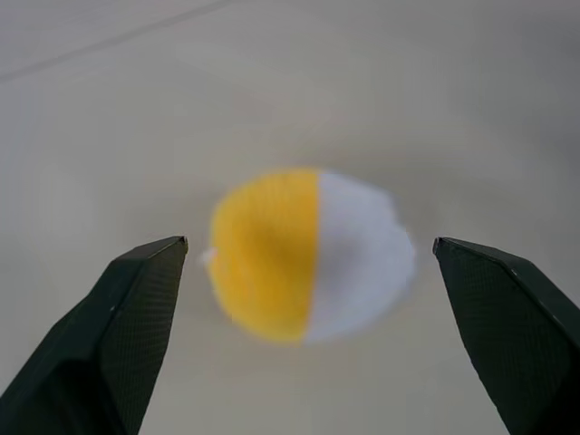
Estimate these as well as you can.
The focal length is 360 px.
### Find the depth of the surface at (144, 407).
(1) 0.071 m (2) 0.017 m (3) 0.035 m
1

### Do you think the surface at (475, 365) or the surface at (342, 243) is closer to the camera?
(1) the surface at (342, 243) (2) the surface at (475, 365)
2

### Is the surface at (524, 292) less than 0.087 m out from the lens?
(1) Yes (2) No
1

